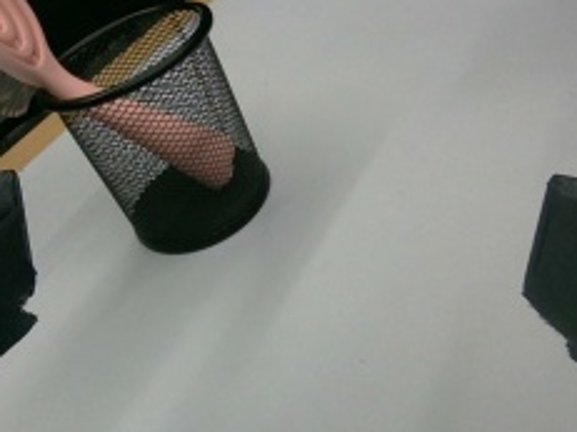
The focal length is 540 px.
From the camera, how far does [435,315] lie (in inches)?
8.33

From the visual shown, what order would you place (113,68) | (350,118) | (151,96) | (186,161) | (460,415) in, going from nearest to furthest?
(460,415)
(151,96)
(186,161)
(113,68)
(350,118)

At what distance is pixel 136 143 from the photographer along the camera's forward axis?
0.780 ft

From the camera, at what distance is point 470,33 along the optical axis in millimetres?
354

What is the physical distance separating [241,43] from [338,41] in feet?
0.31

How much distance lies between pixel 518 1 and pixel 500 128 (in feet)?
0.44

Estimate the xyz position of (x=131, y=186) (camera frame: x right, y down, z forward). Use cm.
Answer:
(-7.6, -1.5, 25.7)

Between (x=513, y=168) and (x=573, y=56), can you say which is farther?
(x=573, y=56)

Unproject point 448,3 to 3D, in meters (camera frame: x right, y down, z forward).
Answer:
(0.111, -0.150, 0.393)

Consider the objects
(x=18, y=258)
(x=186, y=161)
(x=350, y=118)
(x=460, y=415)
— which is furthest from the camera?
(x=350, y=118)

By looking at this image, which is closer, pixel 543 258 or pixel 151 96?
pixel 543 258

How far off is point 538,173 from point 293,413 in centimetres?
15.1

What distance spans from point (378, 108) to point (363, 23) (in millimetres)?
119

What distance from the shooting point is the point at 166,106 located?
0.759 ft

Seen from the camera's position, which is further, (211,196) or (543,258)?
(211,196)

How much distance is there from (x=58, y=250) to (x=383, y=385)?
0.22 meters

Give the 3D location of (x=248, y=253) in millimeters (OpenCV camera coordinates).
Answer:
(-21, 19, 268)

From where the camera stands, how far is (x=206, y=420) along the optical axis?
206 mm

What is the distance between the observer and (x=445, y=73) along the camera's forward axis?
1.086 feet

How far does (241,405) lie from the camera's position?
20.7 centimetres

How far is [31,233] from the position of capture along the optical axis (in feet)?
1.13

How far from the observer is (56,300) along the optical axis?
0.29 m

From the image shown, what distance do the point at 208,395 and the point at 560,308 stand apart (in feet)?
0.51
